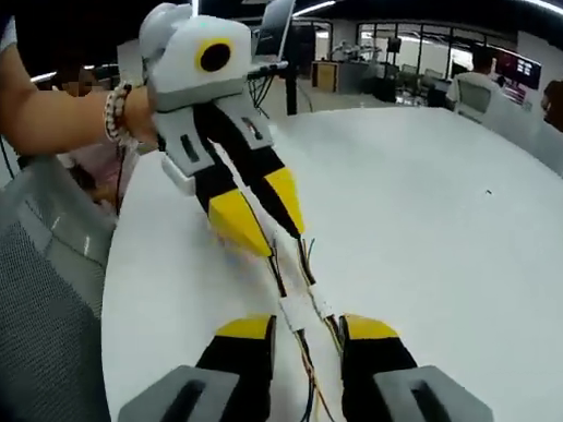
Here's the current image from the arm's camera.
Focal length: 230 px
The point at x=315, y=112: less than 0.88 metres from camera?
yep

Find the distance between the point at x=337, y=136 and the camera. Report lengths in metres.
Approximately 0.477 metres.

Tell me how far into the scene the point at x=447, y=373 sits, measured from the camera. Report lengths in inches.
4.5 inches from the camera.

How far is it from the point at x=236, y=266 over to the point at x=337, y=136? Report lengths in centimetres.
It comes to 37.1 centimetres.

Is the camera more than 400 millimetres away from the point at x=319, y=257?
nope

